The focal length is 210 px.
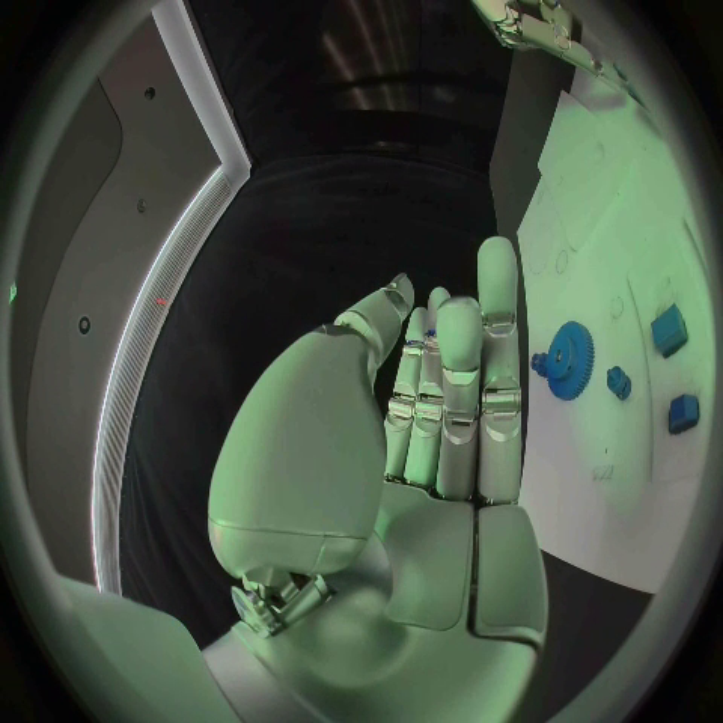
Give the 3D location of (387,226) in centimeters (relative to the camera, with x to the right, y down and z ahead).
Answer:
(9.7, -45.5, 78.2)

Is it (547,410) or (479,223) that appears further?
(479,223)

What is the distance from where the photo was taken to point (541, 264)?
207 mm

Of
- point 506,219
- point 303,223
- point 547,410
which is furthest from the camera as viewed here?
point 303,223

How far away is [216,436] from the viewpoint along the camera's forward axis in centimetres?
67.0

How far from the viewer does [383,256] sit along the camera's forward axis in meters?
0.742

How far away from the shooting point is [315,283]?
2.496 feet

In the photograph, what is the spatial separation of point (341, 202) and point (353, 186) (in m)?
0.118

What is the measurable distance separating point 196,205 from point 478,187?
173.1 cm

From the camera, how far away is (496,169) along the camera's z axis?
1.230ft

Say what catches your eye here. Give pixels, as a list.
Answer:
- gear [573, 360]

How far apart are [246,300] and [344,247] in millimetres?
468

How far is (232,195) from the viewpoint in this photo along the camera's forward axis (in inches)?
45.76

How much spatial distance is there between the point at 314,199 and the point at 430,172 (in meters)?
0.610

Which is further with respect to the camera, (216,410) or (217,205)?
(217,205)

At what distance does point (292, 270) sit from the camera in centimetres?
80.3

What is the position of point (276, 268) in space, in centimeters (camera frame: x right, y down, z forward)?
(-38.9, -33.5, 82.7)

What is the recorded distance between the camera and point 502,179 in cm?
34.1
